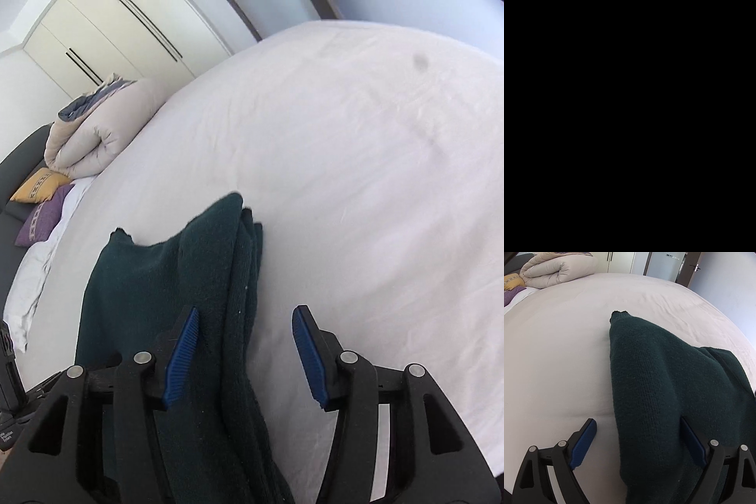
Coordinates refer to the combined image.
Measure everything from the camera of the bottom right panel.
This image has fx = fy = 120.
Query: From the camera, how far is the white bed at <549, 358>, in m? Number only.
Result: 0.168
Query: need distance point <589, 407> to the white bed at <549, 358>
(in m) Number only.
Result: 0.118
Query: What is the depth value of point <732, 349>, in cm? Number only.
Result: 27.0
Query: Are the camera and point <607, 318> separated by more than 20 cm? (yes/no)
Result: yes
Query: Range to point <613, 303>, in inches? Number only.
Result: 12.2
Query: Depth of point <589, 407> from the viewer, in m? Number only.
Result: 0.134
